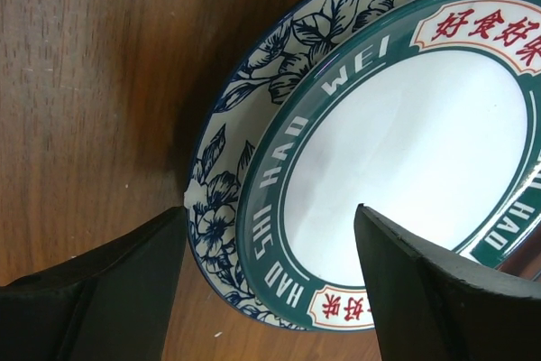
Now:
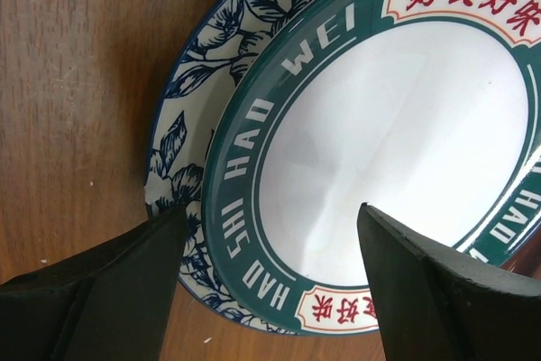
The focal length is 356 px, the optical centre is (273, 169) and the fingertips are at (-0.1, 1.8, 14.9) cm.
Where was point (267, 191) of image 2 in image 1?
[292, 198]
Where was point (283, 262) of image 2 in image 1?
[300, 263]
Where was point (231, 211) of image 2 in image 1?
[260, 216]
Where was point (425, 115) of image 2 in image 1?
[435, 132]
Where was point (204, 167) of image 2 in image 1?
[239, 175]
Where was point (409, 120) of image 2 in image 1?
[421, 136]
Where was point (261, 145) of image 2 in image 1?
[292, 157]
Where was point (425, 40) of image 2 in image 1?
[442, 65]
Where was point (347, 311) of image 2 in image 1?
[353, 309]
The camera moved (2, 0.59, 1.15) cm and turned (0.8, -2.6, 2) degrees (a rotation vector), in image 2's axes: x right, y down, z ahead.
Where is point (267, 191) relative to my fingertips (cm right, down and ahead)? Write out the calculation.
In image 1: (292, 198)
Lens distortion: small
Without the rotation = (292, 198) rotated by (-0.8, 2.6, -2) degrees = (309, 202)
Shift in x = 309 - 267 = 42 px
Pixels from centre = 309 - 273 = 36 px
Depth = (focal length × move right - pixels from centre × move ahead) / shift = (356 × 2 - 36 × 1.15) / 42 = (712 - 41.4) / 42 = 670.6 / 42 = 16.0 cm
Right of the camera = (x - centre x) × depth / focal length = (267 - 273) × 16.0 / 356 = -0.3 cm
Down from the camera = (y - centre y) × depth / focal length = (191 - 169) × 16.0 / 356 = 1.0 cm
From the fingertips = (right, down, depth) - fingertips = (-0.3, 1.0, 16.0) - (-0.1, 1.8, 14.9) = (-0.2, -0.8, 1.1) cm
Between the fingers? maybe
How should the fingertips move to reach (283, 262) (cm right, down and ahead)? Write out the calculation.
In image 1: (300, 263)
Lens distortion: small
Without the rotation = (300, 263) rotated by (-0.8, 2.6, -2) degrees = (320, 268)
Shift in x = 320 - 283 = 37 px
Pixels from centre = 320 - 273 = 47 px
Depth = (focal length × move right - pixels from centre × move ahead) / shift = (356 × 2 - 47 × 1.15) / 37 = (712 - 54.05) / 37 = 657.95 / 37 = 17.8 cm
Right of the camera = (x - centre x) × depth / focal length = (283 - 273) × 17.8 / 356 = 0.5 cm
Down from the camera = (y - centre y) × depth / focal length = (262 - 169) × 17.8 / 356 = 4.7 cm
From the fingertips = (right, down, depth) - fingertips = (0.5, 4.7, 17.8) - (-0.1, 1.8, 14.9) = (0.6, 2.9, 2.9) cm
Between the fingers? no
